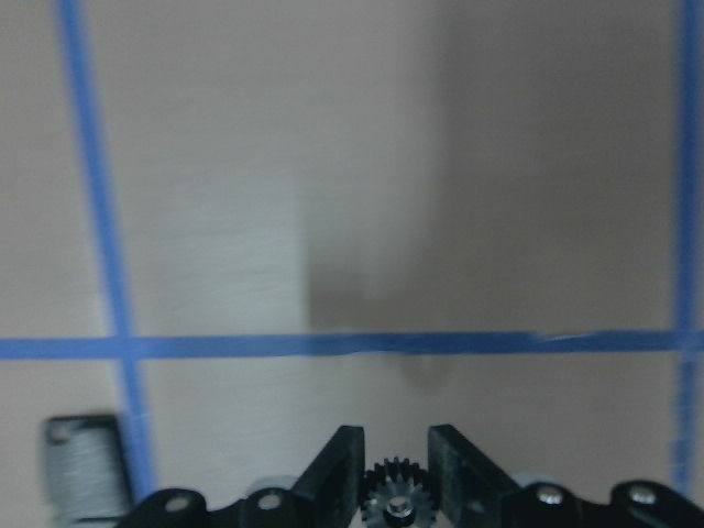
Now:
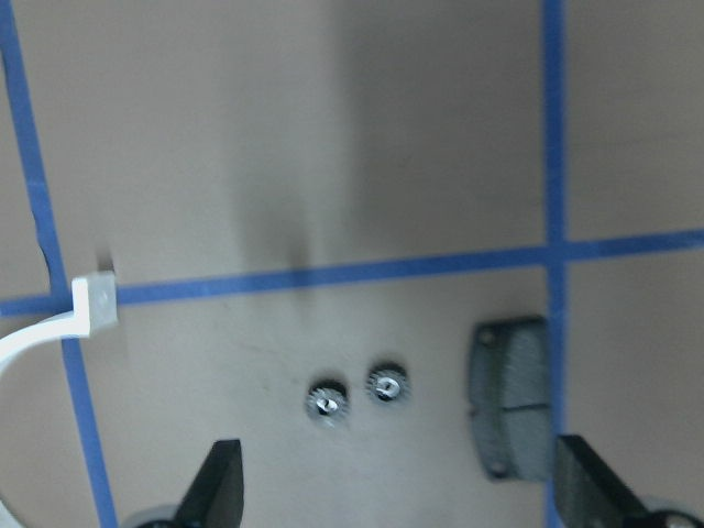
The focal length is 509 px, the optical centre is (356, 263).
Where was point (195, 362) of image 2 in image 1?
out of view
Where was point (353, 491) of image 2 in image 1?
out of view
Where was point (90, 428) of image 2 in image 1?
out of view
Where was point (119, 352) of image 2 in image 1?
out of view
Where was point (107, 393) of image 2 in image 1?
out of view
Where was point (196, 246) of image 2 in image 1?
out of view
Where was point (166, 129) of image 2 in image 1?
out of view
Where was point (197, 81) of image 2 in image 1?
out of view
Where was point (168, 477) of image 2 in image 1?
out of view
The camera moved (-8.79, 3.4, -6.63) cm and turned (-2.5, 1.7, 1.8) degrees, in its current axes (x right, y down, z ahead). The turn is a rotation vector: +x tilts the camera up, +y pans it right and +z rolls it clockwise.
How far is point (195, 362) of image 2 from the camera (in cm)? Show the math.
Match in image 1: out of view, so can't triangulate
Estimated depth ~ 27.8 cm
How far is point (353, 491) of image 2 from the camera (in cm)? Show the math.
Match in image 1: out of view, so can't triangulate
Estimated depth ~ 30.3 cm
